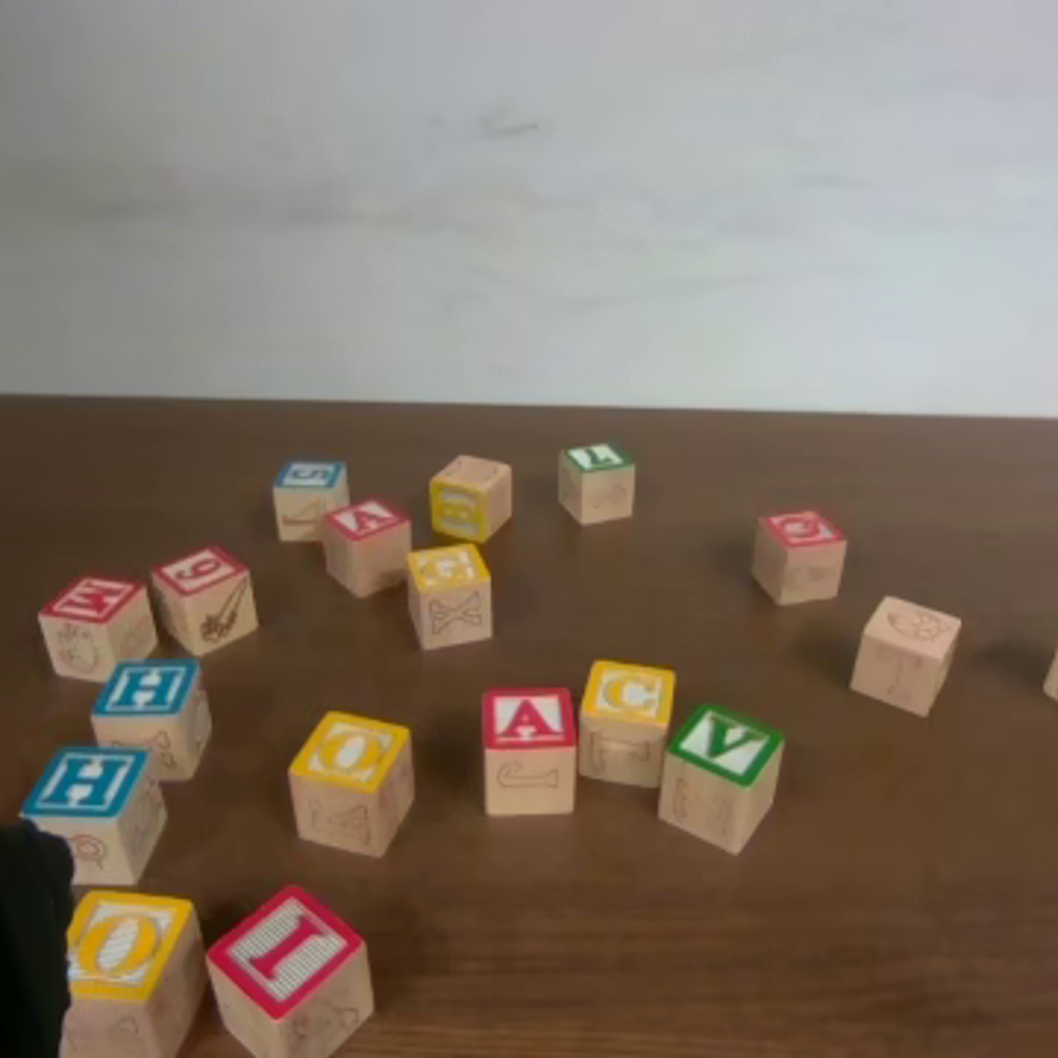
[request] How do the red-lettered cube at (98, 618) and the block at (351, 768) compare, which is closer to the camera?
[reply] the block
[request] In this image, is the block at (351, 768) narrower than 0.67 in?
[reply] no
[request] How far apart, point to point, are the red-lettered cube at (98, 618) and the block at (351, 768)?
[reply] 135 mm
